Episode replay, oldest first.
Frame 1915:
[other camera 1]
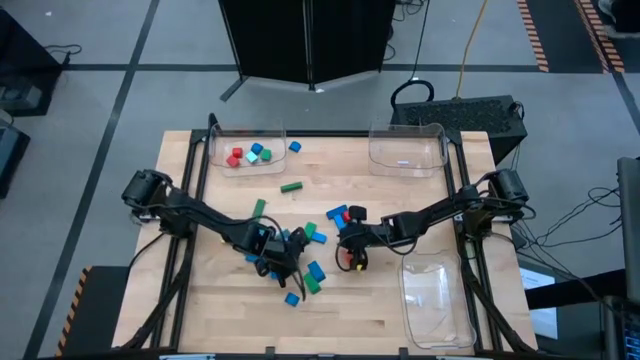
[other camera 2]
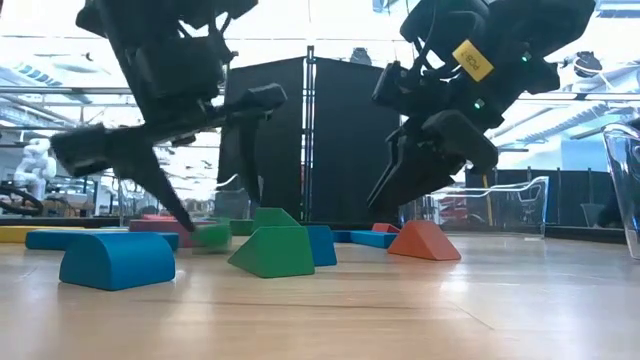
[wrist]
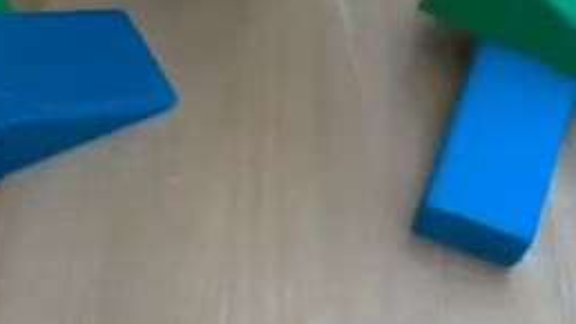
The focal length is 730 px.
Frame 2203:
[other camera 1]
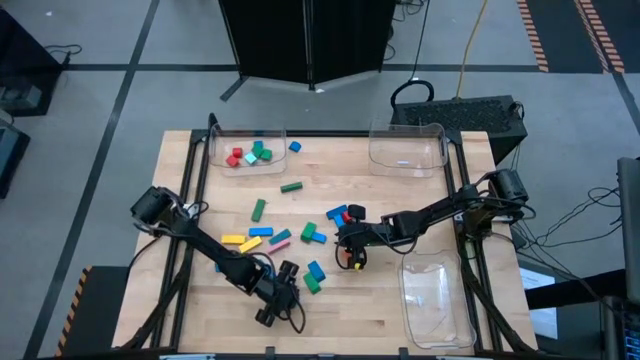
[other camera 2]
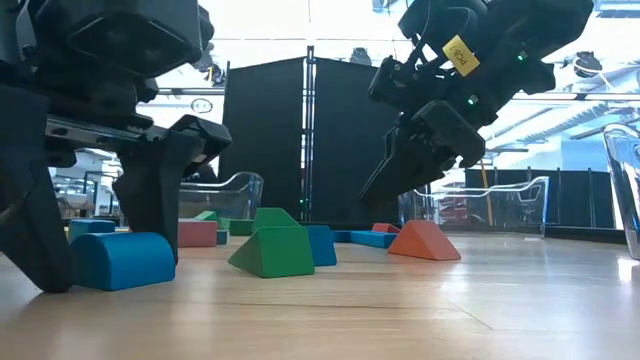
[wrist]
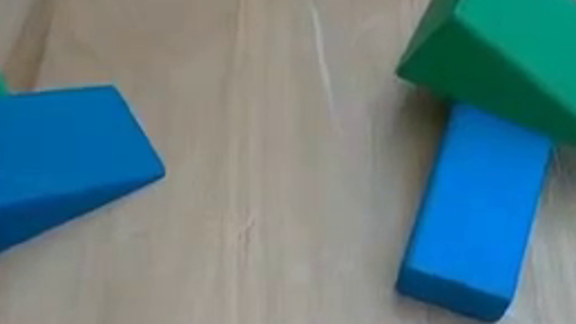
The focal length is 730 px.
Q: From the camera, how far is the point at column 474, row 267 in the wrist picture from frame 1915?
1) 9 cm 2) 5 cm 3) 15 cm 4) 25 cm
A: 3
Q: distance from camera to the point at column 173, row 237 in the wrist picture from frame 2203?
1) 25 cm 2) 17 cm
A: 2
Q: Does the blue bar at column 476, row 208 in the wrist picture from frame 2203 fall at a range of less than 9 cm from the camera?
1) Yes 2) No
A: 2
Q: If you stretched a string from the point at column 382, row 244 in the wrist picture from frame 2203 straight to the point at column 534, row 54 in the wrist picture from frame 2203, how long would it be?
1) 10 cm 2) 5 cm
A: 2
